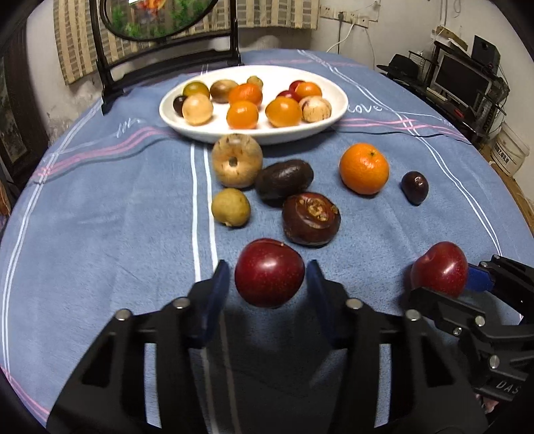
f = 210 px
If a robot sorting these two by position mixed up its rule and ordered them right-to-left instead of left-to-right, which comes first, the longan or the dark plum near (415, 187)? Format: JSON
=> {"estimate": "the dark plum"}
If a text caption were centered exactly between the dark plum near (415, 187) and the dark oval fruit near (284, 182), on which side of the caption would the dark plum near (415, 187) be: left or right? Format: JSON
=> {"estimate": "right"}
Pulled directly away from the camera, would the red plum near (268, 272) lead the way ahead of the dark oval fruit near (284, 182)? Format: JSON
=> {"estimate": "no"}
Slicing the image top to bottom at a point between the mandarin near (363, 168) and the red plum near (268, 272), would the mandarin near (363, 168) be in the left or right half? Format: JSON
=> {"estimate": "right"}
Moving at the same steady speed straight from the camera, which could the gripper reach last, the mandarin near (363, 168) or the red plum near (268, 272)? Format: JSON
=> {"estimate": "the mandarin"}
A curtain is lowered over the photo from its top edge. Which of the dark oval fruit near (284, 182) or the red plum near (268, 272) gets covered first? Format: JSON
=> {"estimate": "the dark oval fruit"}
